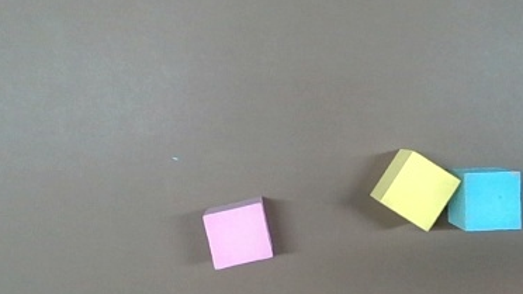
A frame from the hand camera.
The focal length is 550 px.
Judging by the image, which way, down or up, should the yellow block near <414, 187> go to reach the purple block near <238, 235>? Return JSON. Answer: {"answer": "down"}
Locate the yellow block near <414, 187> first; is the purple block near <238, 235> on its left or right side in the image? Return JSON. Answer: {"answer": "left"}
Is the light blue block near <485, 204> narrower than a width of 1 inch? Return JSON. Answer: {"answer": false}
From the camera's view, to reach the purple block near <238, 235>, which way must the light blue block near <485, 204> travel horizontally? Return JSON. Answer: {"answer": "left"}
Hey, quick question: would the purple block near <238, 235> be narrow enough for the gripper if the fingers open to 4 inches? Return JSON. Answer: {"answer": true}
